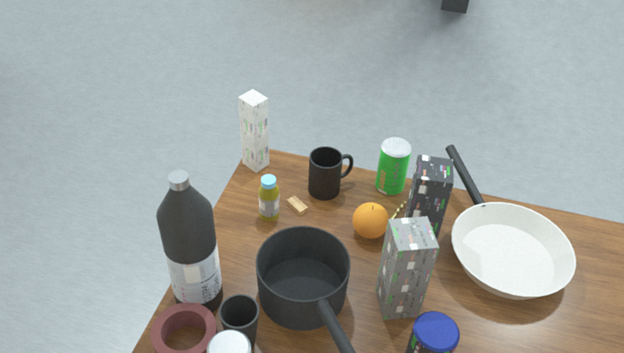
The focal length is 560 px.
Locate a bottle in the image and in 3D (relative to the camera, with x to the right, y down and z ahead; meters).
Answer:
(268, 198), at (-0.088, 0.046, 1.137)

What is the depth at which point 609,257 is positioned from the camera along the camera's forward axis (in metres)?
1.147

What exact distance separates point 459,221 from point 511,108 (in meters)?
1.632

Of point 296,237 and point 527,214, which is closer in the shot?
point 296,237

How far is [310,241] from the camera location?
1.077 m

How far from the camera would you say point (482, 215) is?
1187mm

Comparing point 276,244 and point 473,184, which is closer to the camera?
point 276,244

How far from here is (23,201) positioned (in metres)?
2.056

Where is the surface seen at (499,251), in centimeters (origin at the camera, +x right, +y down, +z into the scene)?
(38.5, 15.5, 114.1)

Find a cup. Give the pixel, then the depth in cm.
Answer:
(240, 315), 96.3 cm

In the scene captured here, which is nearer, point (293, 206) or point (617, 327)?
point (617, 327)

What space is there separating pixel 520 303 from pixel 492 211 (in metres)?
0.214

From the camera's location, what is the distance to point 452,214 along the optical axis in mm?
1219

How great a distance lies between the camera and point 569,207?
2139mm

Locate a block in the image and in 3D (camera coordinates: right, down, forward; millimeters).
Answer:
(297, 205), at (-31, 63, 1205)

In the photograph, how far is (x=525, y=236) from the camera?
1.174 meters

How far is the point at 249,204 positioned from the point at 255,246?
4.72 inches

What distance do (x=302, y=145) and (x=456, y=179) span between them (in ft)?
2.129

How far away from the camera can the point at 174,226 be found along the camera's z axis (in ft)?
2.779

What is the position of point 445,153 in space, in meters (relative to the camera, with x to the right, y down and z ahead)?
(0.564, -0.098, 2.345)
